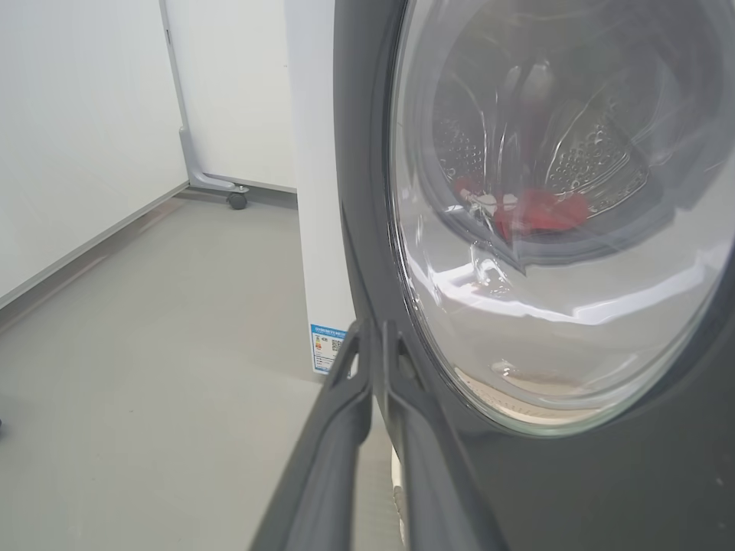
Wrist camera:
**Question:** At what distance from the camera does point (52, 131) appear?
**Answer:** About 74.2 centimetres

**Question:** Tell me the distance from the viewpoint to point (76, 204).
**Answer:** About 83.0 centimetres

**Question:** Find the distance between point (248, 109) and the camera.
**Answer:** About 103.3 centimetres

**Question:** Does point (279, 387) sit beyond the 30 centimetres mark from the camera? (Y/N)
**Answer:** Y

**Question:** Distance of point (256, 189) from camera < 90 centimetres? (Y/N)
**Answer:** N

